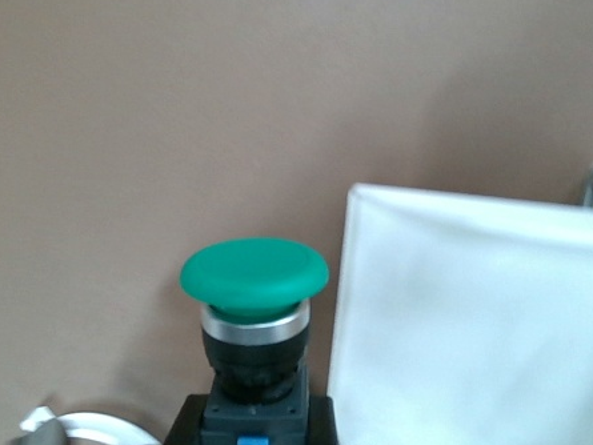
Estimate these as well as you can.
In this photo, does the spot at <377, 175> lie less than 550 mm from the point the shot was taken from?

yes

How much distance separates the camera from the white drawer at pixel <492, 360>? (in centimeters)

30 cm

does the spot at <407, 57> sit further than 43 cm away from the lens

no

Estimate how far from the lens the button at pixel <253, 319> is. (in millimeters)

130 mm

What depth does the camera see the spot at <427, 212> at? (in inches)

11 in

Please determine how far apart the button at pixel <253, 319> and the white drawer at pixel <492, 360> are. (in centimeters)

22 cm

